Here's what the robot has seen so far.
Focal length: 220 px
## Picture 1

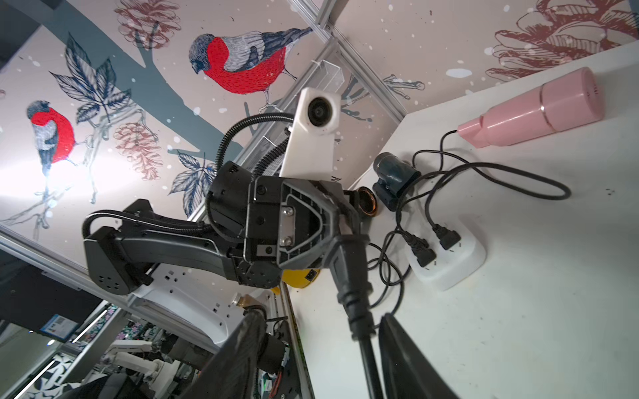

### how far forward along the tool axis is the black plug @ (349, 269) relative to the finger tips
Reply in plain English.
The approach depth from the fingertips to the black plug @ (349, 269) is about 0.5 in.

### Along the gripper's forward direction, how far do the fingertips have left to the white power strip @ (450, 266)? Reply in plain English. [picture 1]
Measured along the approach axis, the fingertips are short of the white power strip @ (450, 266) by 7.0 in.

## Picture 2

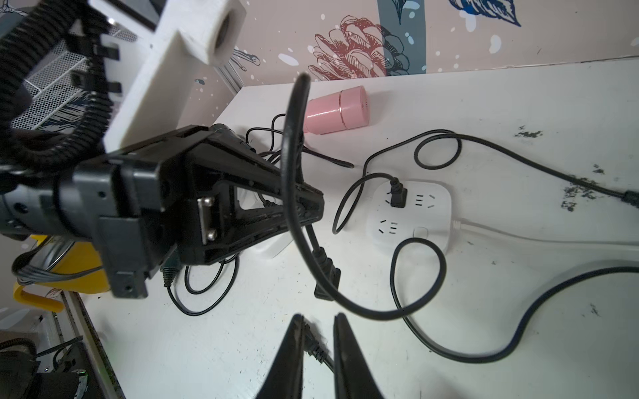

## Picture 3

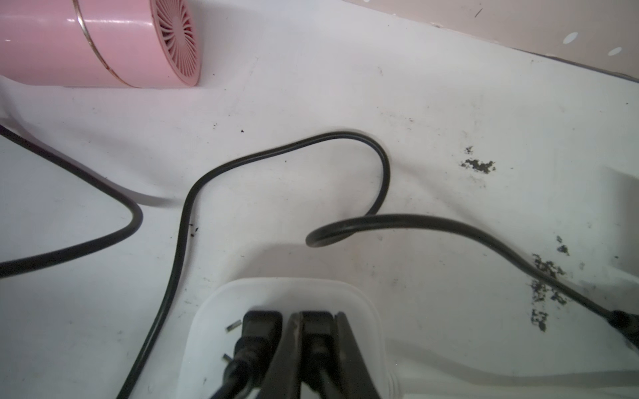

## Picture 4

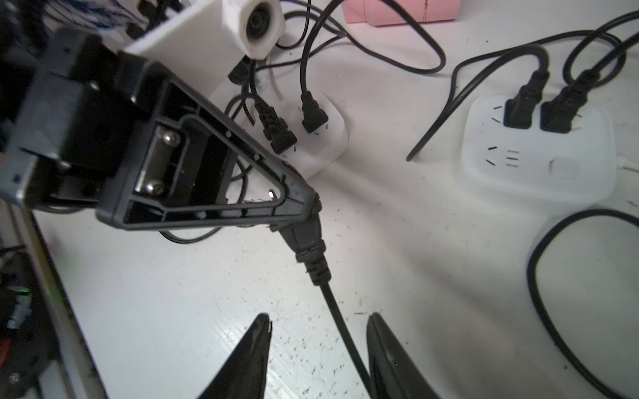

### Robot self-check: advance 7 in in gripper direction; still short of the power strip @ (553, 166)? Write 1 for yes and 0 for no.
0

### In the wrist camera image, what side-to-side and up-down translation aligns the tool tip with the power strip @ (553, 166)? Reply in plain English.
Before approaching the power strip @ (553, 166), the arm must first move 7.0 in to the right and 1.2 in up.

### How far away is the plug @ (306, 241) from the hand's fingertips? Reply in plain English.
The plug @ (306, 241) is located 1.3 in from the end effector's fingertips.

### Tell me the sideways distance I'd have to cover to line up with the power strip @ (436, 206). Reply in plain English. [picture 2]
Measured sideways from the fingers, the position of the power strip @ (436, 206) is 5.7 in to the right.

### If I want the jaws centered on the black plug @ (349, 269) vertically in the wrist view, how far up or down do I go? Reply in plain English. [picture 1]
Aligning the fingers with the black plug @ (349, 269), as seen in the wrist camera, takes a vertical move of 0.7 in up.

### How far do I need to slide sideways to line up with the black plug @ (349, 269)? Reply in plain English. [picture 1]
In the left-right direction, the black plug @ (349, 269) is displaced from the claw by 0.5 in to the right.

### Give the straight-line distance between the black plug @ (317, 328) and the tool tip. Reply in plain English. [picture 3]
Straight-line range from the fingertips to the black plug @ (317, 328): 0.4 in.

